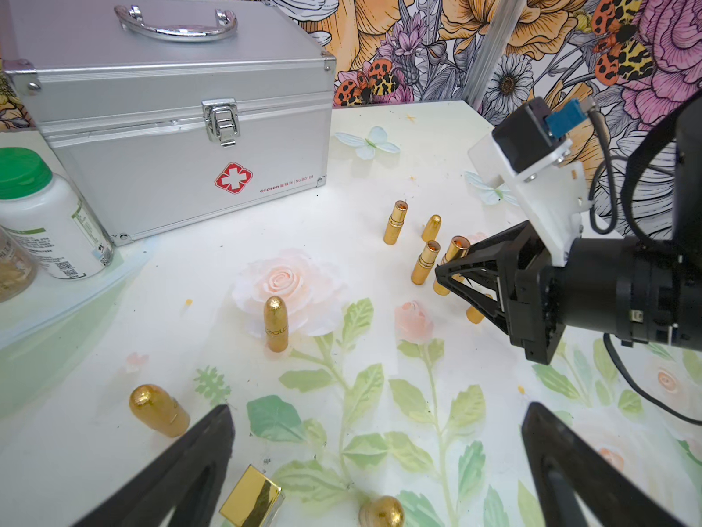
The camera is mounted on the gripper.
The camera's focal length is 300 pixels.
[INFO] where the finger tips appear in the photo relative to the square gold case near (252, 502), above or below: above
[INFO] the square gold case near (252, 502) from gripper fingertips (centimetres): 11.9
